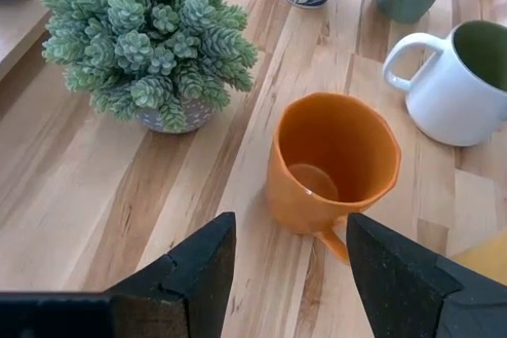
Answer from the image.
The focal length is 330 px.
After a left-right flip of the image, is the handle near (x=418, y=39) to the right or left of the orange mug near (x=336, y=151)?
Options: right | left
left
If a tool sweeps the handle near (x=418, y=39) rightward in the camera image, does the handle near (x=418, y=39) get closer to the orange mug near (x=336, y=151)?
Options: yes | no
no
